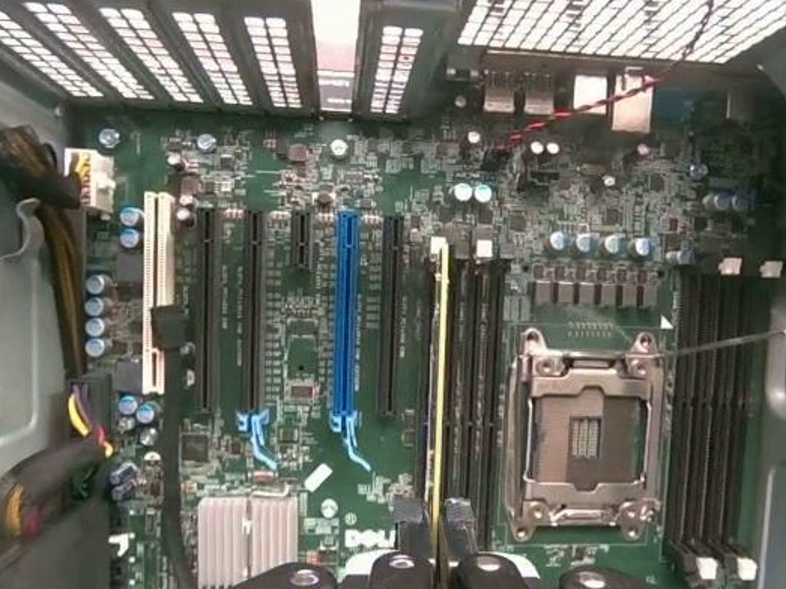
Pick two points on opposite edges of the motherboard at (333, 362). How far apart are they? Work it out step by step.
Real span ≈ 31.2 cm
Edge pixels: (101, 370), (759, 349)
Span in the image = √((759 - 101)² + (370 - 349)²) = 658 px
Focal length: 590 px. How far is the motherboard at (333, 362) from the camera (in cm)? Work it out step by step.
Distance = focal length · real span / span in the image = 590 · 31.2 / 658 = 28.0 cm
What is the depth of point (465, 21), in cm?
21.0
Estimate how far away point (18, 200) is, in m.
0.213
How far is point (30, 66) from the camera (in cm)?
20.9
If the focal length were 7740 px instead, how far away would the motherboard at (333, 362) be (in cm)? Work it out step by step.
Distance = focal length · real span / span in the image = 7740 · 31.2 / 658 = 367.0 cm
